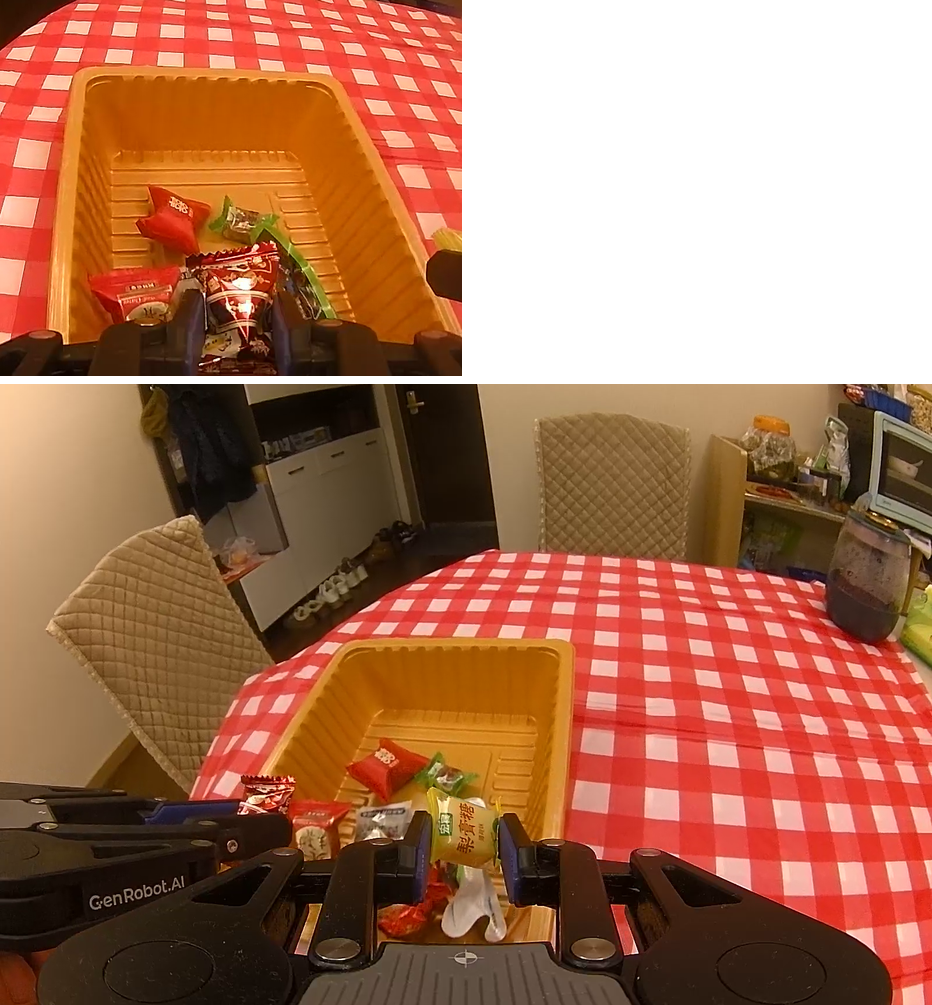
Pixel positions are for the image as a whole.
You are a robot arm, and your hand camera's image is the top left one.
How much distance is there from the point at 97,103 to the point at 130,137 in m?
0.043

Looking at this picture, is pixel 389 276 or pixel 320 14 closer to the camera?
pixel 389 276

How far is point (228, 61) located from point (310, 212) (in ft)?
0.716

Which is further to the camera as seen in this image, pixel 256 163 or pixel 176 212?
pixel 256 163

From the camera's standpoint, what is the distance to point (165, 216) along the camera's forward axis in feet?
1.010

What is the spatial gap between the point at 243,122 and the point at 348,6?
393 millimetres

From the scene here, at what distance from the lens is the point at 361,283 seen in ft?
1.028

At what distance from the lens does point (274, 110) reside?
395 mm

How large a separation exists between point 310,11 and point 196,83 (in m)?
0.343

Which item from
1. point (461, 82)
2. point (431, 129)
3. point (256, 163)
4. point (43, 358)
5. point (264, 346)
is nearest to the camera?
point (43, 358)

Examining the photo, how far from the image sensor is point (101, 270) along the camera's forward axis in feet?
0.939

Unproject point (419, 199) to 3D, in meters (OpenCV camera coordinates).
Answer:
(0.167, 0.010, 0.404)

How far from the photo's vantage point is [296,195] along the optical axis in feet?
1.262

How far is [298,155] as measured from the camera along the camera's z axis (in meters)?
0.412

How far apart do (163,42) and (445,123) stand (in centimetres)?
32.9

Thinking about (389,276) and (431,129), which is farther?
(431,129)

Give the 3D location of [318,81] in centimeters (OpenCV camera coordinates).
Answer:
(7.3, -8.8, 38.8)

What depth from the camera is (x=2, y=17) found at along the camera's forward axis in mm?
1990

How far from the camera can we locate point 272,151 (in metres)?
0.416

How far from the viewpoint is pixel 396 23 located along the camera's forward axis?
26.52 inches

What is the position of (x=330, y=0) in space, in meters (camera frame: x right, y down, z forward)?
(0.150, -0.283, 0.680)

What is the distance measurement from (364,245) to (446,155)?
19.9cm

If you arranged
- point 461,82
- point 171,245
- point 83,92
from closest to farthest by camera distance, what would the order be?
point 171,245
point 83,92
point 461,82
